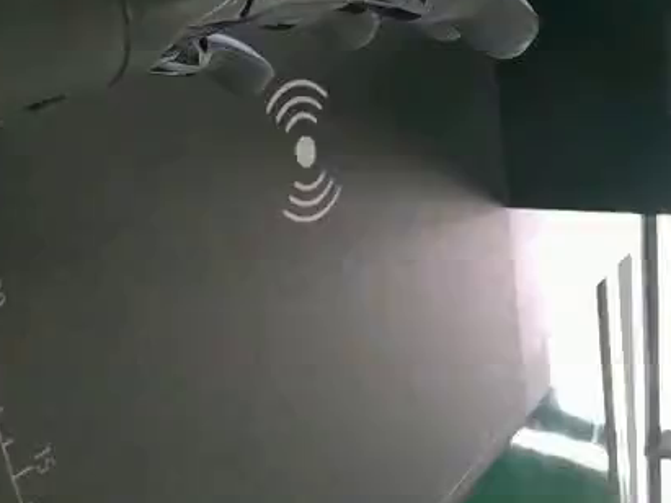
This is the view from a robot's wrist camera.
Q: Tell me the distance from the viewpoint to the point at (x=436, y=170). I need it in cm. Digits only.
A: 34.8
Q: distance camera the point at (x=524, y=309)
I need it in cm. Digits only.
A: 45.2
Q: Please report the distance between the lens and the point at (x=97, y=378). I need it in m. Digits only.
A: 0.198
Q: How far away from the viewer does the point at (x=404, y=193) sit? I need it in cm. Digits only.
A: 32.6
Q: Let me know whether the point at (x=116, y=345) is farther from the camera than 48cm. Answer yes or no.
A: No
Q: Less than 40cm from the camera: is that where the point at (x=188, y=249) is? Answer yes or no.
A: Yes
